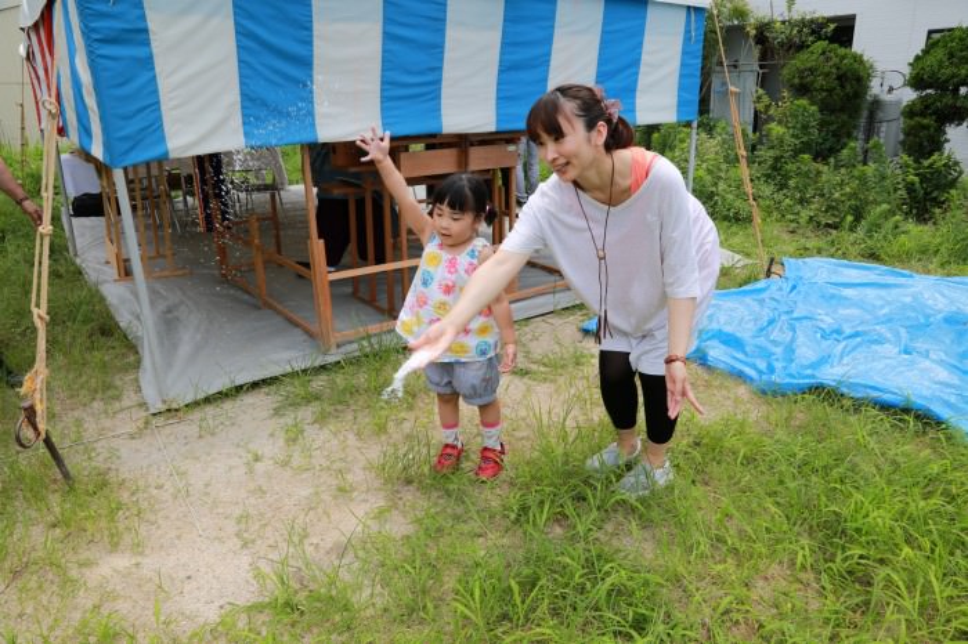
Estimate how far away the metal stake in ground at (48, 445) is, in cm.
247.1
